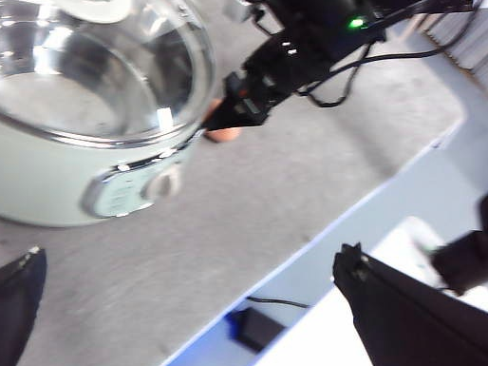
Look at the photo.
Which way must you shift to be aligned with the egg at [223, 131]: left or right?
A: right
B: left
=> A
Range to the sage-green pot at [26, 183]?
A: 30.9 cm
B: 247.3 cm
C: 123.6 cm
D: 61.8 cm
=> A
am i left of the sage-green pot at [26, 183]
A: No
B: Yes
=> A
Give the along-axis distance from the fingertip plane to the egg at [223, 131].
A: 76.2 cm
B: 19.6 cm
C: 38.7 cm
=> C
